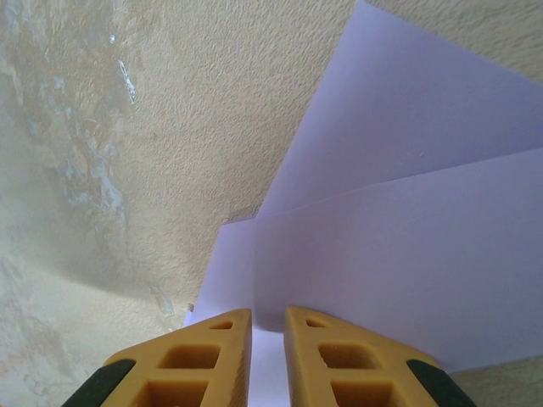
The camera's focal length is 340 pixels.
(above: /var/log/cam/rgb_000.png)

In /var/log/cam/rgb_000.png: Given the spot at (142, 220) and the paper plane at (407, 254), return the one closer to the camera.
the paper plane at (407, 254)
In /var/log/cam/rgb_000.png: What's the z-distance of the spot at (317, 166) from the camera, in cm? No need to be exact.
7 centimeters
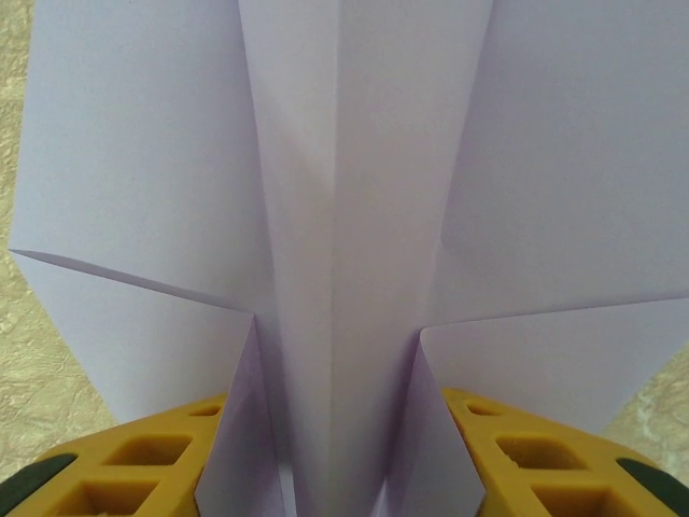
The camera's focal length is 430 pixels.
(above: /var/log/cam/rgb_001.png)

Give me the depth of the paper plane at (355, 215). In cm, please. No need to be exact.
8 centimeters
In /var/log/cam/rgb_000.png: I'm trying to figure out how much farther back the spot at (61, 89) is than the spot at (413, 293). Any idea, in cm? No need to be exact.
5 centimeters
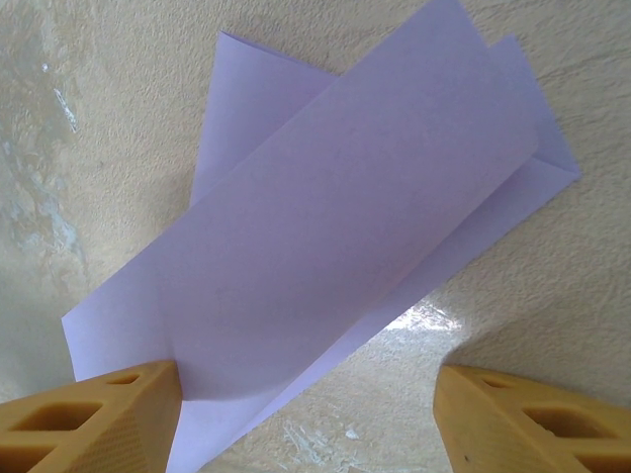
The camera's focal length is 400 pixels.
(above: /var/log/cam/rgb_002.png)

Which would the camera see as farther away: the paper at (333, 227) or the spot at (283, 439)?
the spot at (283, 439)
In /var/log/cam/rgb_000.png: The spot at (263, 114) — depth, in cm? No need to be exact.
8 centimeters
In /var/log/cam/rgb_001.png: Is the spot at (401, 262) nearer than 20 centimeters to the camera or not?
yes
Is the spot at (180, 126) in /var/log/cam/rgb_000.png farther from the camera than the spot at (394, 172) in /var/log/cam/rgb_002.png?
yes
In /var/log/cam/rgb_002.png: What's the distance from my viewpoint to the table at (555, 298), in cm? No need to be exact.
7 centimeters
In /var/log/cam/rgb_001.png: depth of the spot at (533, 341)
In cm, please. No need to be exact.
9 centimeters
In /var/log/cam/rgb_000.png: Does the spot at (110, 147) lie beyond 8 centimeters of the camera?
yes
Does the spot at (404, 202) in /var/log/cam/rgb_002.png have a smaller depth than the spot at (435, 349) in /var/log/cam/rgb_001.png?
yes
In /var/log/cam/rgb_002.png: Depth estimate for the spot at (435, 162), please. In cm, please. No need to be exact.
7 centimeters
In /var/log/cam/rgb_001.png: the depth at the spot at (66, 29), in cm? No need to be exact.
9 centimeters
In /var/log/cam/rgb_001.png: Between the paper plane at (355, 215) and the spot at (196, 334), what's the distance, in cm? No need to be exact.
4 centimeters
